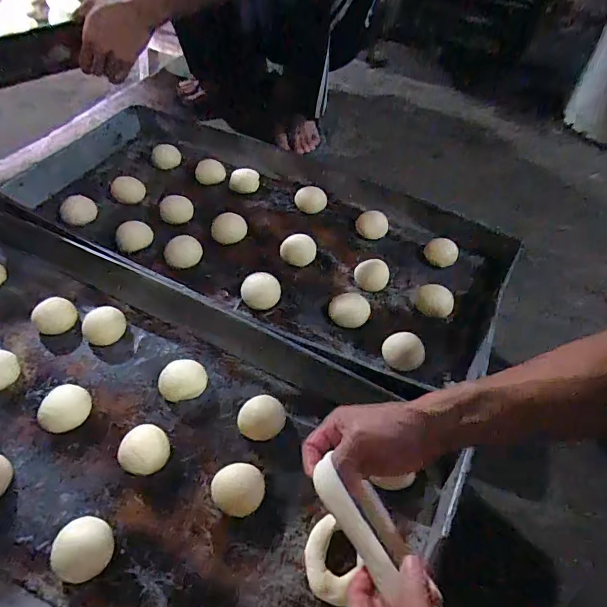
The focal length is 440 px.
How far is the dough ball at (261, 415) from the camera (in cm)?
55.6
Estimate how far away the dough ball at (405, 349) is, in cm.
63.3
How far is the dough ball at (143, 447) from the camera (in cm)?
51.9
